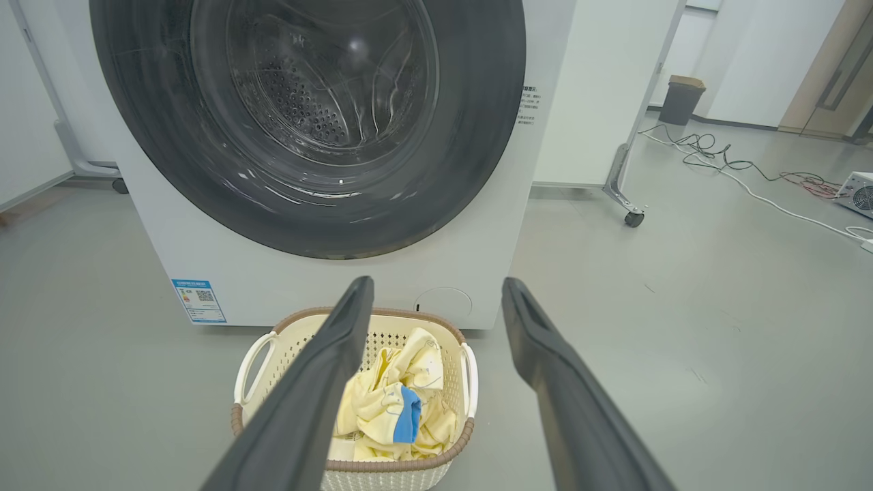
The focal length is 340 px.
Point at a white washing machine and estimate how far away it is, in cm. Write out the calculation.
Position in the image: (322, 125)
Edge pixels: (118, 164), (535, 164)
Apparent size = 535 − 118 = 417 px
Actual size ≈ 57.2 cm
Depth = focal length × actual size / apparent size = 340 × 57.2 / 417 = 46.6 cm
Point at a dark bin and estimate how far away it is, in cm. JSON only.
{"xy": [686, 91], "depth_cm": 266.2}
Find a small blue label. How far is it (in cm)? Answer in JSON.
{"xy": [195, 292], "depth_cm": 56.8}
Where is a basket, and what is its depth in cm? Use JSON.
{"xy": [417, 469], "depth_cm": 34.9}
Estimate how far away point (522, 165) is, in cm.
47.4
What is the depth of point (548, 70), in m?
0.407
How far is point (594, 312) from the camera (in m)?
0.775
